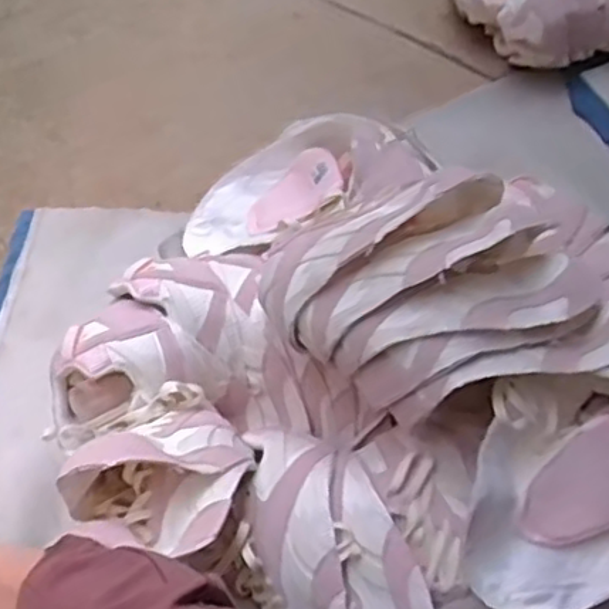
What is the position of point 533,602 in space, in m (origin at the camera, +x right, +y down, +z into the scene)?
(0.182, 0.239, 0.665)

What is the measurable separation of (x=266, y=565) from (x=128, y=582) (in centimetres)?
19.5

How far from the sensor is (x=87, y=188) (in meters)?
1.063

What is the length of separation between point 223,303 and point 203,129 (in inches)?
16.92

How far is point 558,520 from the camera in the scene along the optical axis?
68.7 centimetres

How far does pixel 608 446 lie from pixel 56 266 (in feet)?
2.088

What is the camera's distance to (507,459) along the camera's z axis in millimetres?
687

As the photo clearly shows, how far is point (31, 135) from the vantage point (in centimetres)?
109.2

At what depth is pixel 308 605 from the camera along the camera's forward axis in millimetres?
685

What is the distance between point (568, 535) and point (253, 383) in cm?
31.5

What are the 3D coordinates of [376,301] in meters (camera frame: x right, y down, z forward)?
(0.057, -0.002, 0.647)

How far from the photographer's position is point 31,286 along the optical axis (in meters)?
0.953

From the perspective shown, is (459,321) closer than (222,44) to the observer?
Yes

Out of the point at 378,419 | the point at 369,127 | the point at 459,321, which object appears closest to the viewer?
the point at 459,321

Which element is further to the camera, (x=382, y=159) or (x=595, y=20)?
(x=595, y=20)

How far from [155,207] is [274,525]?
0.502 meters

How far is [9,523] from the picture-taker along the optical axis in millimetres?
794

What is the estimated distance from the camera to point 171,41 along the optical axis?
1.208 metres

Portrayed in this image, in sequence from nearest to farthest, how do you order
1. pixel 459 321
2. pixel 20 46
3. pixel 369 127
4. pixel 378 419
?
pixel 459 321 < pixel 378 419 < pixel 369 127 < pixel 20 46

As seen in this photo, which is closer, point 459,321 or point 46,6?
point 459,321

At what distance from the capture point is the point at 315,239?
70.5 cm

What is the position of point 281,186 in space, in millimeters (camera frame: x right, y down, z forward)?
(-27, -136, 933)

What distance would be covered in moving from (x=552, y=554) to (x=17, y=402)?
1.823ft
